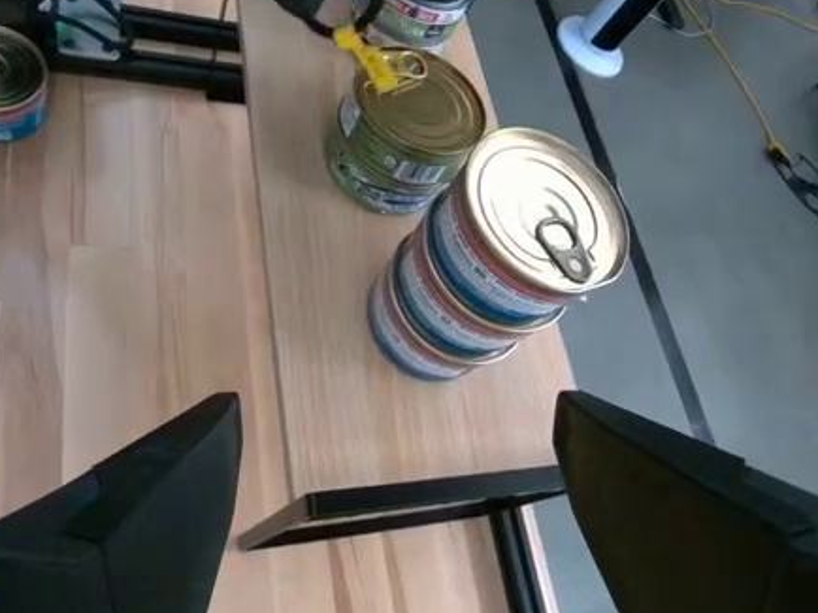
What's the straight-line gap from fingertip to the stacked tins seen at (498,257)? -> 163 mm.
